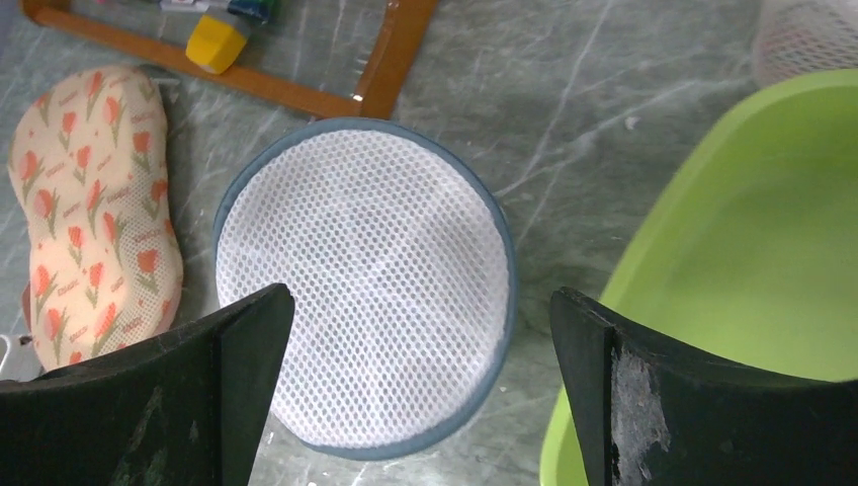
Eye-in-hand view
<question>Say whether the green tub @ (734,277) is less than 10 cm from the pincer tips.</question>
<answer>No.</answer>
